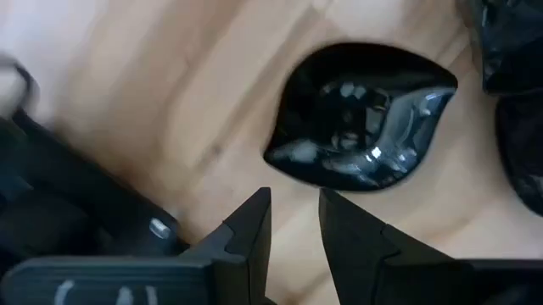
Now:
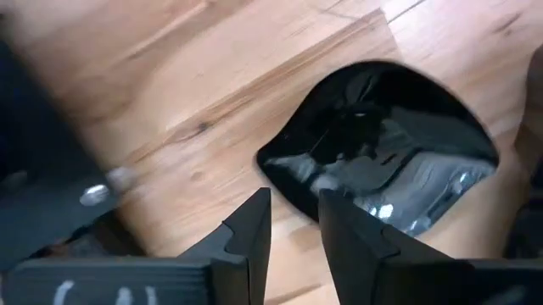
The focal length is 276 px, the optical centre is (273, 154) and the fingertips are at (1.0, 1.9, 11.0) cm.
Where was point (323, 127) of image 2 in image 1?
[310, 111]
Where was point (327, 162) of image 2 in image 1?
[325, 139]
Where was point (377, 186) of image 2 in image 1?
[371, 143]
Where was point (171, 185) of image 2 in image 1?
[214, 204]
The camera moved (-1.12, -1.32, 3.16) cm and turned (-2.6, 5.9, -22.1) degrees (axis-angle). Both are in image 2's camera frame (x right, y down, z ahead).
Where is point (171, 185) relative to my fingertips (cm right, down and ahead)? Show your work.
Match in image 1: (214, 204)
Lens distortion: small
With the camera's turn undone = (214, 204) rotated by (2.6, -5.9, 22.1) degrees = (172, 161)
Parallax in y = 161 - 185 = -24 px
Pixels from centre = 161 - 154 = 7 px
Depth = (focal length * move down - pixels from centre * move ahead) / parallax = (276 * (-1.32) - 7 * 3.16) / (-24) = (-364.32 - 22.12) / (-24) = -386.44 / (-24) = 16.1 cm
Right of the camera = (x - centre x) * depth / focal length = (171 - 273) * 16.1 / 276 = -6.0 cm
Down from the camera = (y - centre y) * depth / focal length = (185 - 154) * 16.1 / 276 = 1.8 cm
Offset = (right, down, depth) - fingertips = (-6.0, 1.8, 16.1) - (1.0, 1.9, 11.0) = (-7.0, -0.1, 5.1) cm
Between the fingers? no
